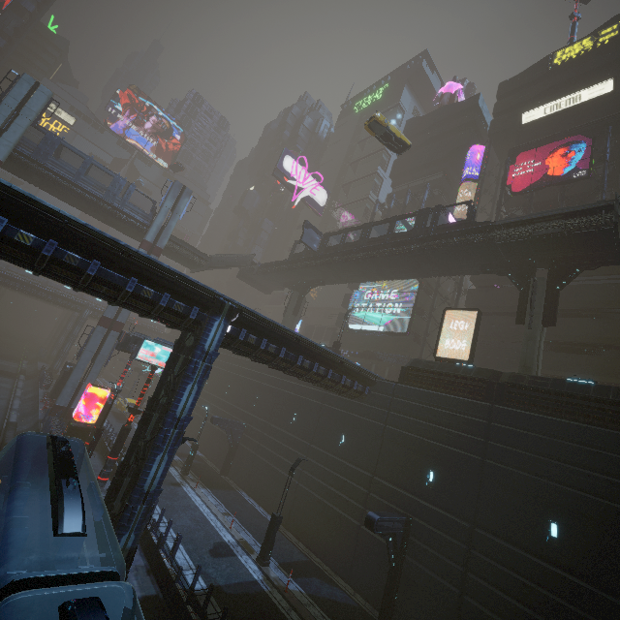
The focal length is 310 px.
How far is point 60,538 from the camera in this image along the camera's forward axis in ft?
26.7

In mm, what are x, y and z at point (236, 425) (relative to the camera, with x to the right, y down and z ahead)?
(-7023, 11116, 29766)

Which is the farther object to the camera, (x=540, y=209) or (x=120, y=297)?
(x=540, y=209)

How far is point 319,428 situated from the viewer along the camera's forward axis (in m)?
24.3

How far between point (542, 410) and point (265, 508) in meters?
20.7

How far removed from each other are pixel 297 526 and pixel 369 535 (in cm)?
614

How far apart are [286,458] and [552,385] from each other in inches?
752

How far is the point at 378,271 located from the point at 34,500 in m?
28.7

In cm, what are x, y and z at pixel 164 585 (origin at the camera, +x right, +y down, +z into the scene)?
(-596, 1127, 1268)

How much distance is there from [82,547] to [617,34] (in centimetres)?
5714

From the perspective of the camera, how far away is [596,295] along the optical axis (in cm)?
2431

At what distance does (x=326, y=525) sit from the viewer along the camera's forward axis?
2048 cm

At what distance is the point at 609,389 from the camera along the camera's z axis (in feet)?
47.2

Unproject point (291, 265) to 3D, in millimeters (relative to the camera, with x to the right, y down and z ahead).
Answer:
(-2361, -5510, 38750)

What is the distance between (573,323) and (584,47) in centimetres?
3301

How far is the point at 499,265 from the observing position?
23.4m

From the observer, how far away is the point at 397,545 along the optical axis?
52.4ft

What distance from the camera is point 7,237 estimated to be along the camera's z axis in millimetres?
10008

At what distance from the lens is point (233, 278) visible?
76.1 meters

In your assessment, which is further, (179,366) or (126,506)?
(179,366)

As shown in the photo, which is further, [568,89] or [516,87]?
[516,87]

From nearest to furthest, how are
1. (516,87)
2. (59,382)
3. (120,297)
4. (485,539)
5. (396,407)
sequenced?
(120,297), (485,539), (396,407), (59,382), (516,87)

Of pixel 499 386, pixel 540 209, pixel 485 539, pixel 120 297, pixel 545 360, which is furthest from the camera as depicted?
pixel 540 209
